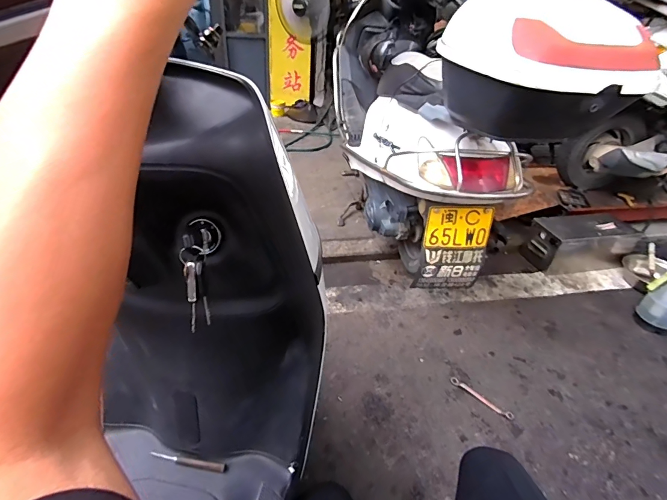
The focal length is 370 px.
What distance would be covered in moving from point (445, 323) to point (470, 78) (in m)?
0.854

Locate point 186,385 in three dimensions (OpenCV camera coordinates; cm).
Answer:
(-21.9, 20.2, 55.2)

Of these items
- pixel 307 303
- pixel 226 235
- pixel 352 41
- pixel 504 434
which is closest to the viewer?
pixel 226 235

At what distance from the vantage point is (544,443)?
39.62 inches

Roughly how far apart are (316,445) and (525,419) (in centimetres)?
59.0

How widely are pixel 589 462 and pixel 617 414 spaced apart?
20.7 cm

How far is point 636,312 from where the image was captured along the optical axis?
4.643ft

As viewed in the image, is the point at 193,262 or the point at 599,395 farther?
the point at 599,395

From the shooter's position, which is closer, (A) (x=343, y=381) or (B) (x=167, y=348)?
(B) (x=167, y=348)

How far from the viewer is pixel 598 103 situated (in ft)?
2.203

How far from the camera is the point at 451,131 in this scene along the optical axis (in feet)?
3.426

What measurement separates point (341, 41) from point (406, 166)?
1.161 m

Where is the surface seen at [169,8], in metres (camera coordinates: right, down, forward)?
(-0.086, -0.127, 0.194)

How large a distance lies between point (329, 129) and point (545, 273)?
1.721m

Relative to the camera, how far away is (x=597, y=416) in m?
1.082

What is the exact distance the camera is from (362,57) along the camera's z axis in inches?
68.29

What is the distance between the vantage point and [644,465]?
97.3cm

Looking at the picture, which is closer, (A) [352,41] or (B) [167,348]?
(B) [167,348]

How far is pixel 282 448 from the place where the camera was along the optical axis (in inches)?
23.84

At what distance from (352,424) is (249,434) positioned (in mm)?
485

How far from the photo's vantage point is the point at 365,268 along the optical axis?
1579 millimetres

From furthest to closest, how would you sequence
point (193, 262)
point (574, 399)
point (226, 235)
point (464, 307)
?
point (464, 307) → point (574, 399) → point (226, 235) → point (193, 262)

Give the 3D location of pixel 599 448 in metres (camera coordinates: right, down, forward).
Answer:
(0.701, 0.523, 1.001)
